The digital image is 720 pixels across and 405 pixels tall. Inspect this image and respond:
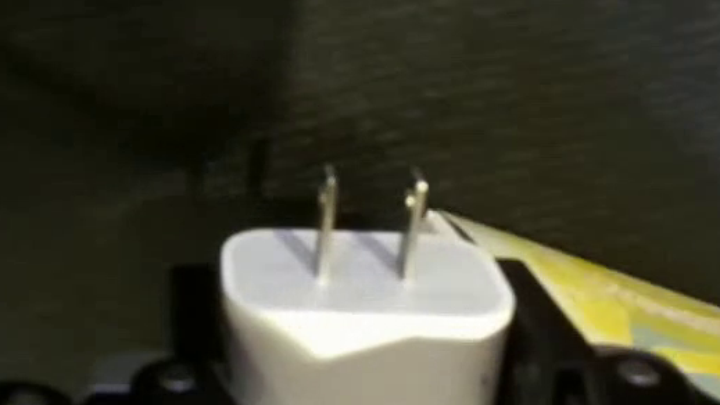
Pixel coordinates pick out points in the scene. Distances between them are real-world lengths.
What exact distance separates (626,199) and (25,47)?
134 millimetres

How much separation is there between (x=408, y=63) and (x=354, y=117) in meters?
0.015

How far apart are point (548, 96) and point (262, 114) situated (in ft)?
0.195

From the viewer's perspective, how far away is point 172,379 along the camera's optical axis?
0.123 m

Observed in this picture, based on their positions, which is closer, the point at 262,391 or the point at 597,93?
the point at 262,391

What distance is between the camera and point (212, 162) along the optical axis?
20.4 centimetres

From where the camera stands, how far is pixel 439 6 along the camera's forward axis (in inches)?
7.94

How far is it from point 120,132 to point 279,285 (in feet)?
0.193

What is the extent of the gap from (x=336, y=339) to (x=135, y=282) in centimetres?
7.7

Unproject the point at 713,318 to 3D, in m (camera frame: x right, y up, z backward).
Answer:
(0.078, -0.026, -0.249)

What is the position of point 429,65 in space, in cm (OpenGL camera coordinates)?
(1.3, 2.7, -20.8)

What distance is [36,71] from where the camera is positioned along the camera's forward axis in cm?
18.4

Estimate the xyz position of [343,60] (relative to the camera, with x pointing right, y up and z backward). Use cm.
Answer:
(-0.4, 2.8, -20.1)

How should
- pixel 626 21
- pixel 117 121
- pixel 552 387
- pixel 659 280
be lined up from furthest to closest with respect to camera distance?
1. pixel 659 280
2. pixel 626 21
3. pixel 117 121
4. pixel 552 387

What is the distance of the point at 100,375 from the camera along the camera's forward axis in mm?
219

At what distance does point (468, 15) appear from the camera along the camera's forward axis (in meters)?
0.205

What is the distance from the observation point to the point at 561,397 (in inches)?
5.60

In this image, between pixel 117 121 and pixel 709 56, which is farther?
pixel 709 56

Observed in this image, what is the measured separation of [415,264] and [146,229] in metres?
0.066

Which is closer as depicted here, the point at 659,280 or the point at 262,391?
the point at 262,391

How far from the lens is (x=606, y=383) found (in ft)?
0.437

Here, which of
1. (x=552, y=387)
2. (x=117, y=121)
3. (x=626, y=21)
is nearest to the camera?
(x=552, y=387)

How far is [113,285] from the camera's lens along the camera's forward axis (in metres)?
0.212
